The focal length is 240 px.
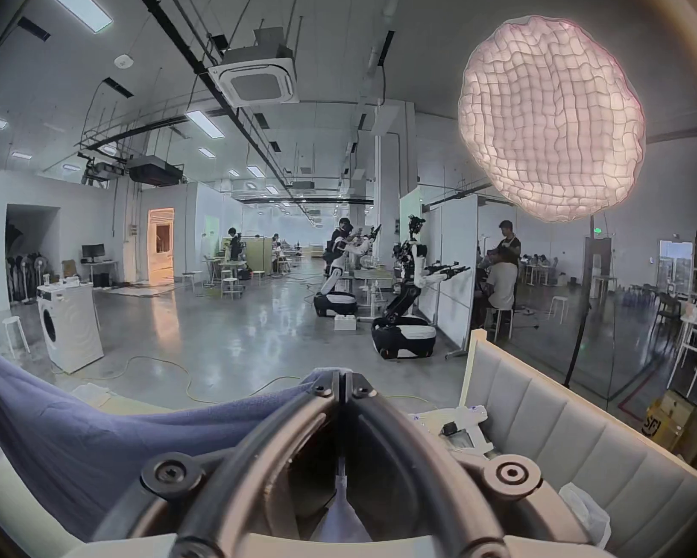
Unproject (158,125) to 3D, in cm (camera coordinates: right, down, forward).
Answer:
(-385.8, -307.1, 323.5)

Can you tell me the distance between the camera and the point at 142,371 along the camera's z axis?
5.802 ft

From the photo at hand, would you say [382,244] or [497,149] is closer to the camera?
[497,149]

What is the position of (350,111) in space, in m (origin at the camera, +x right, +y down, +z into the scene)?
(0.068, -4.612, 5.661)

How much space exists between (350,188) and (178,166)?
533.1 centimetres

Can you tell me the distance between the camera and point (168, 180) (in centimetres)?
528.6

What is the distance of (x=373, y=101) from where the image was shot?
500.0 cm

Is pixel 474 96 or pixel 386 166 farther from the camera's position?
pixel 386 166

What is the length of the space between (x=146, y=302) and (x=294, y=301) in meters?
3.323

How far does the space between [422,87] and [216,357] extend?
6645 mm

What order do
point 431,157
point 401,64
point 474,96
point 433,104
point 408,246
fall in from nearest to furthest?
1. point 474,96
2. point 408,246
3. point 401,64
4. point 433,104
5. point 431,157

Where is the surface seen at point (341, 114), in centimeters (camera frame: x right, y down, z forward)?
(-17.3, -461.5, 580.4)

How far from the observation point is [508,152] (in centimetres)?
79.4

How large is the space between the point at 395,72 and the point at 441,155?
2921 mm

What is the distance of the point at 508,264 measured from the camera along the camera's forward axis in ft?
9.430

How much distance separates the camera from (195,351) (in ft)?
8.029

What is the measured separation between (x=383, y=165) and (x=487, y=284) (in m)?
4.002

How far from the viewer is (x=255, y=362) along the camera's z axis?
238.7cm

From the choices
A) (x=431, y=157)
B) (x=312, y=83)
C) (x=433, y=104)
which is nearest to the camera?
(x=312, y=83)

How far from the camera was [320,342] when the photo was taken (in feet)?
9.814

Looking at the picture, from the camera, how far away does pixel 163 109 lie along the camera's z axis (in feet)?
13.218

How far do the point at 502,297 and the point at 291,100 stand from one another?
3951 mm
